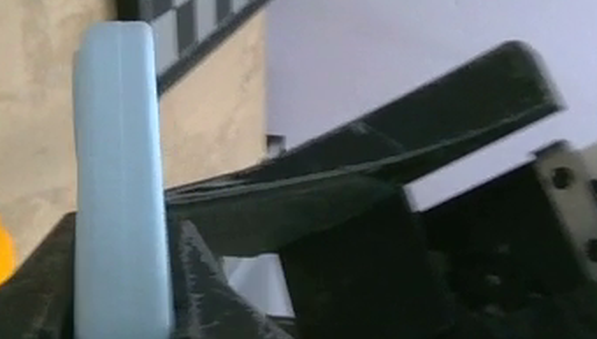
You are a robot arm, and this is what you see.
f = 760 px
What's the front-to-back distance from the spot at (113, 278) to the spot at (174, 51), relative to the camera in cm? The spot at (174, 51) sits 40.4 centimetres further back.
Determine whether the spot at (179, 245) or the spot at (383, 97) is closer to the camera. Should be the spot at (179, 245).
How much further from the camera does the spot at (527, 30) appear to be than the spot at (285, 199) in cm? It's 52.6 centimetres farther away.
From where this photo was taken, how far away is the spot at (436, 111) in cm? The camera is 20.5 centimetres from the spot at (436, 111).
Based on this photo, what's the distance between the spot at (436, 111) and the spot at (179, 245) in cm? That's roughly 10.3 centimetres.
